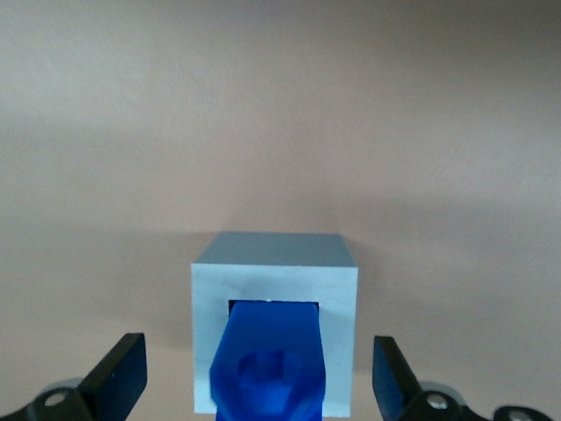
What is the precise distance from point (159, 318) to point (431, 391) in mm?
241

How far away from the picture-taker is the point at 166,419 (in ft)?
1.031

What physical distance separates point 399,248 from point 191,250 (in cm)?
15.6

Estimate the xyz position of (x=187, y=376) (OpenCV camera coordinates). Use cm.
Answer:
(-7.3, 13.1, 30.8)

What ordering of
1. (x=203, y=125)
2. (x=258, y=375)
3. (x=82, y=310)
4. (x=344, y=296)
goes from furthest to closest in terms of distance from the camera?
(x=82, y=310), (x=203, y=125), (x=344, y=296), (x=258, y=375)

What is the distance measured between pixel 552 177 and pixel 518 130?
0.146 ft

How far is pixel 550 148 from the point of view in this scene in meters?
0.273

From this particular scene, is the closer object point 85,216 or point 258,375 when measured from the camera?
point 258,375

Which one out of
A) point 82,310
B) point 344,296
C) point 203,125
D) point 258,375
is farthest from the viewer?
point 82,310

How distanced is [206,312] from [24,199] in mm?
178

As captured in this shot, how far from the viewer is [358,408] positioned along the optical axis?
1.013 ft

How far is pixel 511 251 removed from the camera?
28.6cm

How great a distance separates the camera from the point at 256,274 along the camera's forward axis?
21.1 centimetres

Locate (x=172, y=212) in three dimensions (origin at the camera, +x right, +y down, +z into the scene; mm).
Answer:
(-80, 1, 287)

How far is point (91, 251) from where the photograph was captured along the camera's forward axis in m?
0.293

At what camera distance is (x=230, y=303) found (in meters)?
0.217

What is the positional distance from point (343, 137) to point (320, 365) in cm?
16.6

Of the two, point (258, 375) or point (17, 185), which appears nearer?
point (258, 375)

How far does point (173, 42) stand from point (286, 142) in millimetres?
105

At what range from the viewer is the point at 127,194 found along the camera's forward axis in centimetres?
28.5

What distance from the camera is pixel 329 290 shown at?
0.213 m

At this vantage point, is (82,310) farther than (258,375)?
Yes

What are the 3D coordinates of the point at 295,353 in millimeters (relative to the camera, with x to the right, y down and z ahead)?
(7, 62, 169)
